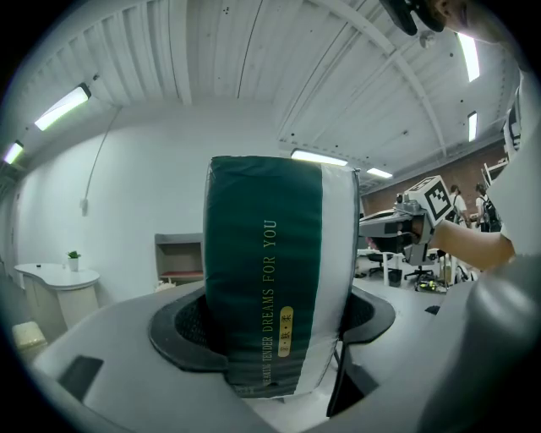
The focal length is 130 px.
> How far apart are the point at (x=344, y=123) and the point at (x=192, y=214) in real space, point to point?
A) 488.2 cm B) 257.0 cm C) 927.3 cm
B
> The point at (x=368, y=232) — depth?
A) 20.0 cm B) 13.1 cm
A
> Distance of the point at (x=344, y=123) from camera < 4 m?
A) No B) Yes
B
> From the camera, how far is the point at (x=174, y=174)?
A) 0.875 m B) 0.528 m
A
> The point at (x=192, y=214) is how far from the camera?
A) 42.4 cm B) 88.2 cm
B
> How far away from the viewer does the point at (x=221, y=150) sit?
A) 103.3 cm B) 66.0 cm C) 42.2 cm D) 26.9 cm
A
